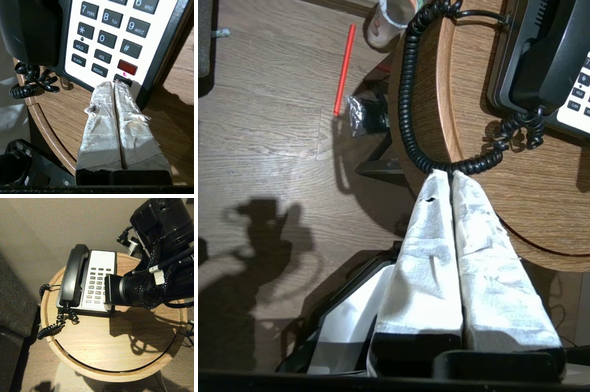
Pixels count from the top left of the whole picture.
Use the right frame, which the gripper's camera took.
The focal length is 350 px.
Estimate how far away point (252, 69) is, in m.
0.802
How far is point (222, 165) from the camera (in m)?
0.782
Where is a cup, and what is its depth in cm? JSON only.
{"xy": [388, 22], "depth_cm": 74.1}
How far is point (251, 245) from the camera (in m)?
0.817
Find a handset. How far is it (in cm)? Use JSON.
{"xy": [551, 54], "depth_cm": 29.0}
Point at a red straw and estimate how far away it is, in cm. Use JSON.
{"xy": [344, 71], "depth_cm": 88.3}
